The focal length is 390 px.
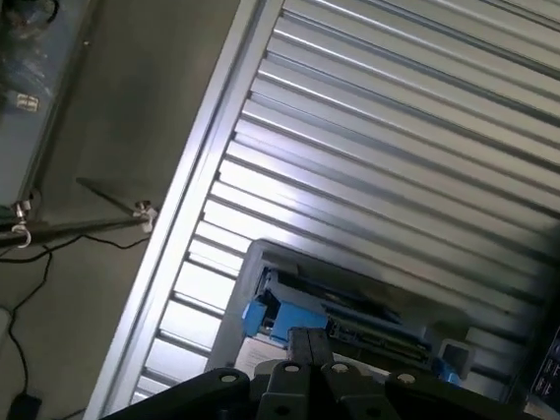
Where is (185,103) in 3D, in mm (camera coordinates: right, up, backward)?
(-286, 322, -1180)

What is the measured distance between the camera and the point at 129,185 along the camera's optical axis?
1.186 meters

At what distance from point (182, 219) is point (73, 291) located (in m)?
1.043

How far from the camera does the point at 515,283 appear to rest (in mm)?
356

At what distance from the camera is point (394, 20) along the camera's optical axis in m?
0.355

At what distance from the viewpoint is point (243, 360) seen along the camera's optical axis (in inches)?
13.32

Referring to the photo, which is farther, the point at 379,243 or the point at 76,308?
the point at 76,308

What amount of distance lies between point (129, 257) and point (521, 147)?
111.1 centimetres

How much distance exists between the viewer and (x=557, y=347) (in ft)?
1.080

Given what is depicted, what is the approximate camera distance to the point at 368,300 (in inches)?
12.78

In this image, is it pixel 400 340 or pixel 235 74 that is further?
pixel 235 74

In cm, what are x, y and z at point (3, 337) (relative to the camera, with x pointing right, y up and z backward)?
(-88.3, -40.9, -120.7)

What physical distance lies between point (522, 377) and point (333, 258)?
202 millimetres

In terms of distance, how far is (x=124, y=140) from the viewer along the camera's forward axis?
3.889 ft

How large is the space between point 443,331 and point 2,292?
1.361m

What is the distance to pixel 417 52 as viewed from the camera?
35.4cm

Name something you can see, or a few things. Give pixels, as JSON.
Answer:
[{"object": "disk", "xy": [357, 311]}]

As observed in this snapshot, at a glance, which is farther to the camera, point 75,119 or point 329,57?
point 75,119
